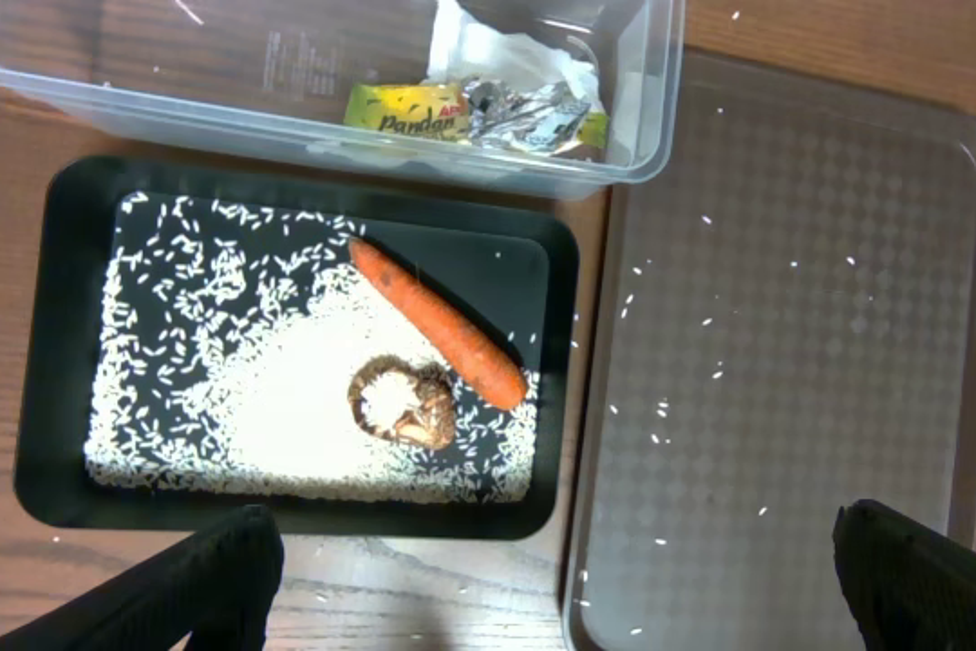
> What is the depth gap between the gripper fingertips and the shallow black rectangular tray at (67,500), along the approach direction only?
~0.171 m
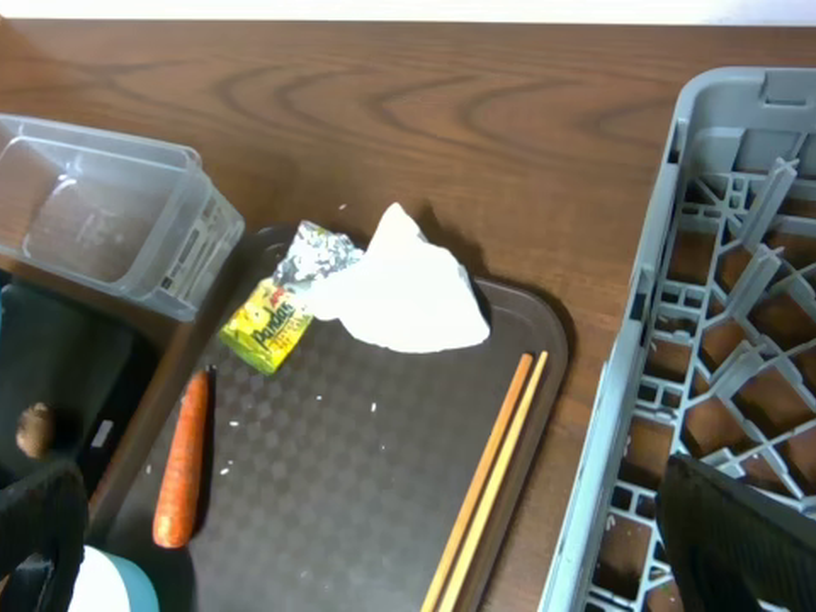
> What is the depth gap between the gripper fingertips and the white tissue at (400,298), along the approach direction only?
~0.299 m
